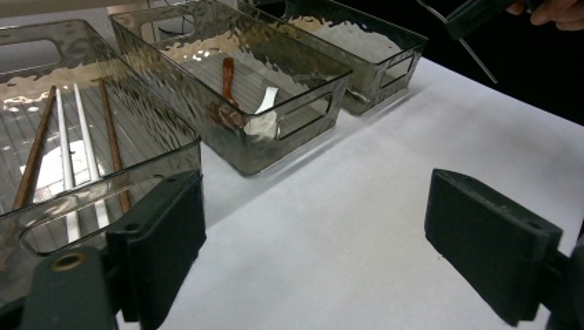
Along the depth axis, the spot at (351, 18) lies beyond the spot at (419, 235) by 23 cm.
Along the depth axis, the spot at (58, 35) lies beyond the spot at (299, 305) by 12 cm.
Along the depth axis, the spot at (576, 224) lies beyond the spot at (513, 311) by 25 cm.
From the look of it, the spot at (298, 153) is 33 cm from the camera.
